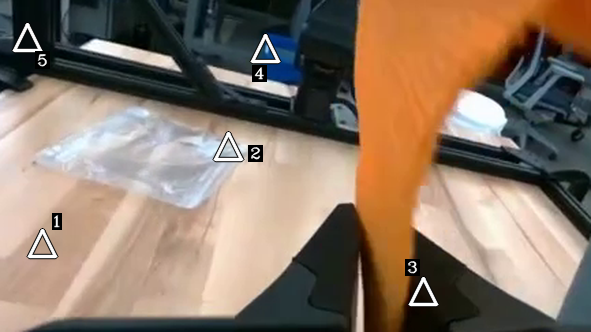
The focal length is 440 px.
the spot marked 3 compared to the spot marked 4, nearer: The spot marked 3.
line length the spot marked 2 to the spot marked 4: 167.8 cm.
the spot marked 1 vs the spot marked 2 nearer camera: The spot marked 1.
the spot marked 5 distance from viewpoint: 54.3 cm.
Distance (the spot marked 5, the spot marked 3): 61.0 cm.
